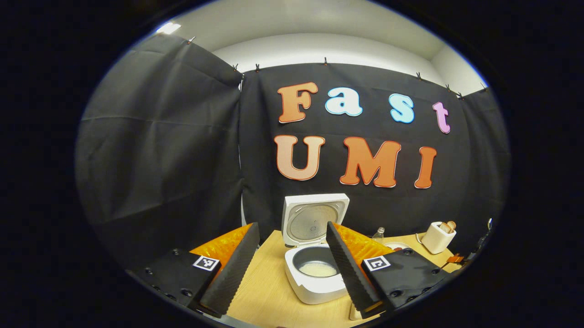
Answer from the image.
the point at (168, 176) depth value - 45.7 cm
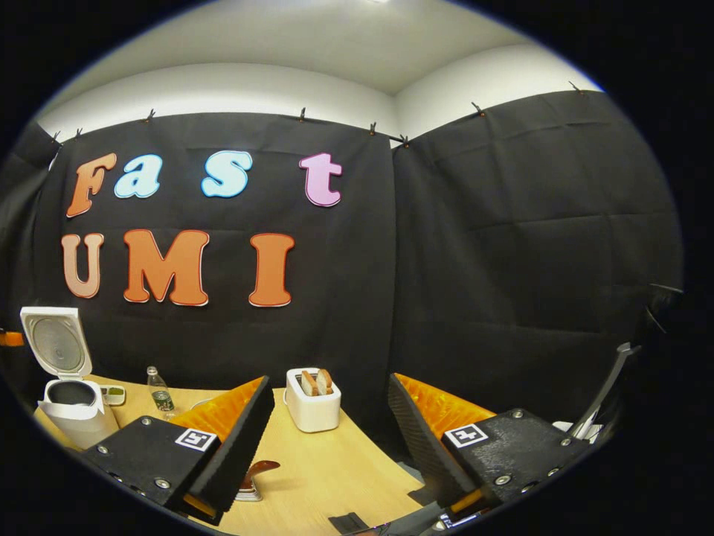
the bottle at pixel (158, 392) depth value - 37.0 cm
